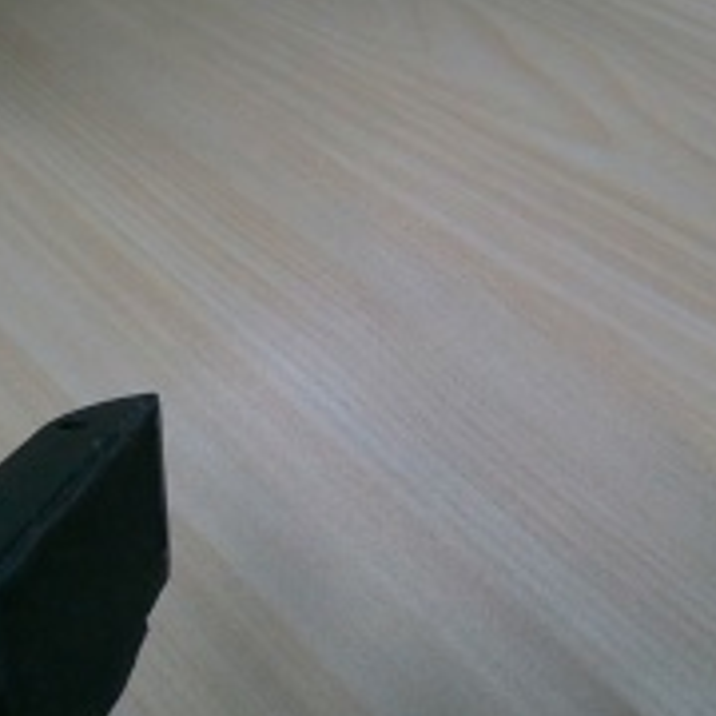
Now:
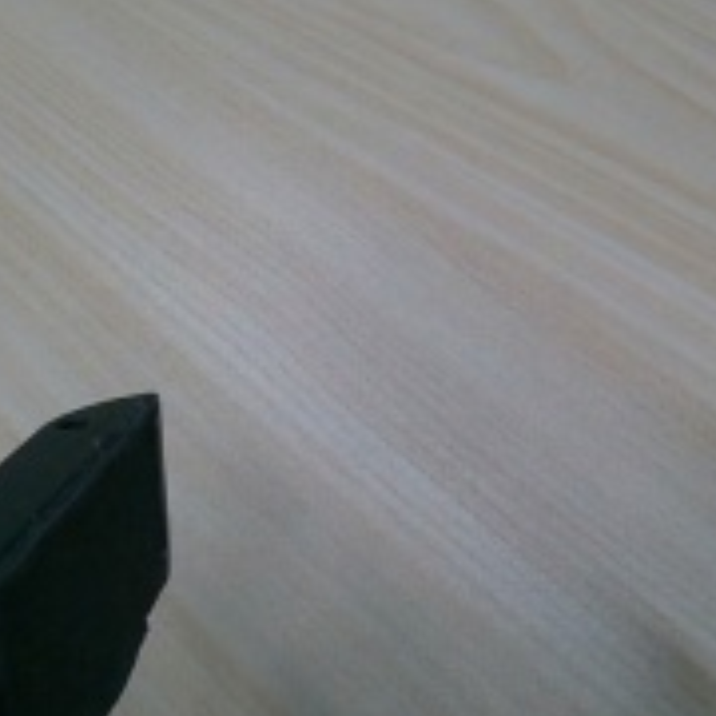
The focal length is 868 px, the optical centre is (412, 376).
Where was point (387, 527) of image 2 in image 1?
[455, 544]
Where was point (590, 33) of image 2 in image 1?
[633, 105]
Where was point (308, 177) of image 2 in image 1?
[377, 228]
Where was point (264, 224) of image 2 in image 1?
[339, 270]
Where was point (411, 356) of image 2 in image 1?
[474, 391]
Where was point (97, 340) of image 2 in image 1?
[190, 369]
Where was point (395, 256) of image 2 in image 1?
[458, 302]
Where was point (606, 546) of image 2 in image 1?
[654, 567]
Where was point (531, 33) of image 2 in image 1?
[578, 104]
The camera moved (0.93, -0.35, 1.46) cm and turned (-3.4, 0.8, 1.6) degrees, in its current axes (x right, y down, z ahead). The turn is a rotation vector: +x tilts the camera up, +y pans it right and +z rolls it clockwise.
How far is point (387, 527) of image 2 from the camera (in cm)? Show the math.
In image 1: (455, 544)
Lens distortion: small
With the camera's turn undone = (455, 544) rotated by (3.4, -0.8, -1.6) degrees = (446, 490)
Parallax in x = 446 - 387 = 59 px
Pixels from centre = 446 - 412 = 34 px
Depth = (focal length * move right - pixels from centre * move ahead) / parallax = (868 * 0.93 - 34 * 1.46) / 59 = (807.24 - 49.64) / 59 = 757.6 / 59 = 12.8 cm
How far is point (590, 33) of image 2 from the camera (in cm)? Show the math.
In image 1: (633, 105)
Lens distortion: small
With the camera's turn undone = (633, 105) rotated by (3.4, -0.8, -1.6) degrees = (616, 42)
Parallax in x = 616 - 590 = 26 px
Pixels from centre = 616 - 412 = 204 px
Depth = (focal length * move right - pixels from centre * move ahead) / parallax = (868 * 0.93 - 204 * 1.46) / 26 = (807.24 - 297.84) / 26 = 509.4 / 26 = 19.6 cm
